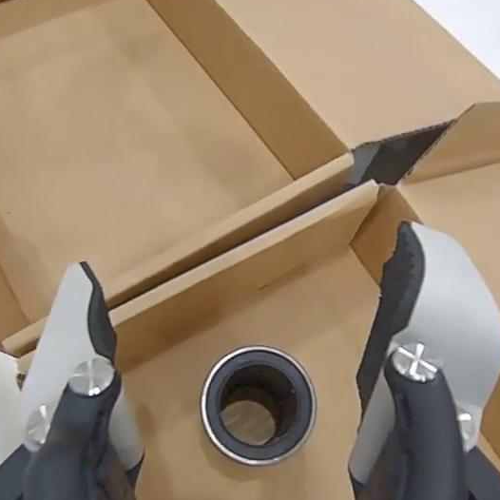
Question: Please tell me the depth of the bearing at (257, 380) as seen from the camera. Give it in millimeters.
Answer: 229 mm.

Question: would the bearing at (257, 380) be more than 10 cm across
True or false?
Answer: False.

